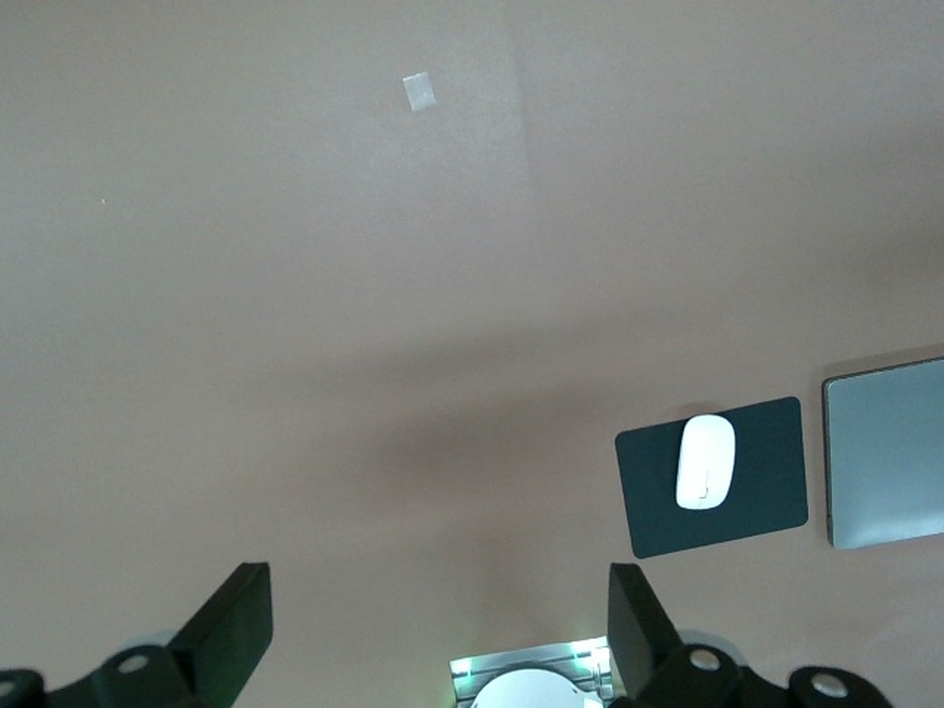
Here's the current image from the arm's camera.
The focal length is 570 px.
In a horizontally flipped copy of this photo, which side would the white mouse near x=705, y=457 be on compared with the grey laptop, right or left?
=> right
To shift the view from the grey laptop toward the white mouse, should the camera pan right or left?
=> left
